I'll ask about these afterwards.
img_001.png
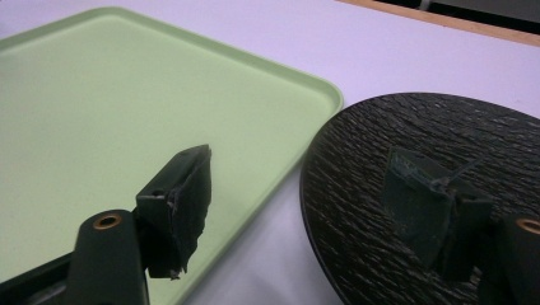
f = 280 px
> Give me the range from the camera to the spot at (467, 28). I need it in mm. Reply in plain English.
The image puts the spot at (467, 28) at a depth of 403 millimeters.
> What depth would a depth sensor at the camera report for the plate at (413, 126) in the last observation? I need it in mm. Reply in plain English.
Relative to the camera, the plate at (413, 126) in the last observation sits at a depth of 208 millimeters.
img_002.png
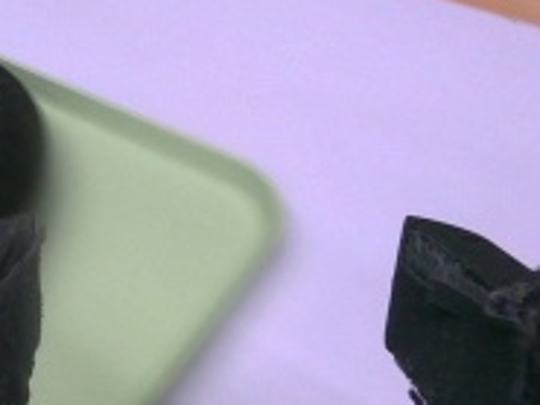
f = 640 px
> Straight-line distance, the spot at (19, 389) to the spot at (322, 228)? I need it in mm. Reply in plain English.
Measured point to point, the spot at (19, 389) and the spot at (322, 228) are 205 millimeters apart.
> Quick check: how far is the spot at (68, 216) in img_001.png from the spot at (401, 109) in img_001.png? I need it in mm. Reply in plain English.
The spot at (401, 109) in img_001.png lies at a distance from the spot at (68, 216) in img_001.png of about 250 millimeters.
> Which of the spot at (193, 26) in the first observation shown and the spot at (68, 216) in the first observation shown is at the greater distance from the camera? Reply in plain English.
Of the spot at (193, 26) in the first observation shown and the spot at (68, 216) in the first observation shown, the one sitting further away is the spot at (193, 26) in the first observation shown.
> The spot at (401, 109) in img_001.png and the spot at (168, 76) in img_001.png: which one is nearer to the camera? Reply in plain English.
Depth-wise, of the spot at (401, 109) in img_001.png and the spot at (168, 76) in img_001.png, the nearer is the spot at (401, 109) in img_001.png.
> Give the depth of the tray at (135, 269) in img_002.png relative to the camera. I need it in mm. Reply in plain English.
The estimated depth of the tray at (135, 269) in img_002.png from the camera is 245 millimeters.
